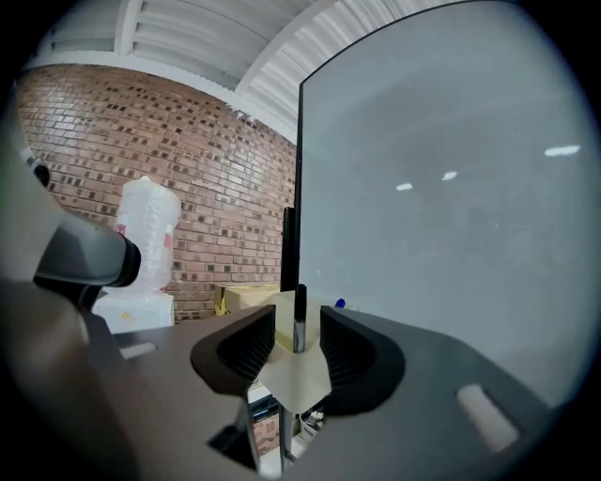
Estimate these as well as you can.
distance camera the spot at pixel column 408, row 126
141 mm.
distance from camera to the spot at pixel column 202, row 121?
786 mm.
camera to the brick wall at column 189, row 161 distance pls
If something is missing from the image, reply N/A.
738 mm.
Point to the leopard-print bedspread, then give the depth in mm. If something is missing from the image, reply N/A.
N/A
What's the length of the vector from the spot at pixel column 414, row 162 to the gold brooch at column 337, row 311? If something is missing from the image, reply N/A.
N/A
